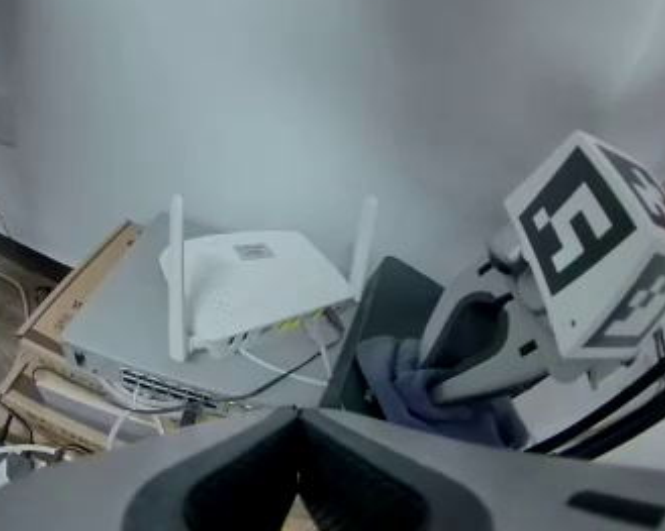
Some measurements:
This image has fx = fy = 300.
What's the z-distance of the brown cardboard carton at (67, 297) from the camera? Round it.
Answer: approx. 26 centimeters
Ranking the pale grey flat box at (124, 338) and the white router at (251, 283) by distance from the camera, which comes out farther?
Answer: the white router
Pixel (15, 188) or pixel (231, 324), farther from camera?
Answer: pixel (15, 188)
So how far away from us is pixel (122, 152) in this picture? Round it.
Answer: approx. 36 centimeters
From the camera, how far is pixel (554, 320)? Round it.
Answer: approx. 13 centimeters
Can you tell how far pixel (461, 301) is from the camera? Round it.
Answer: approx. 22 centimeters
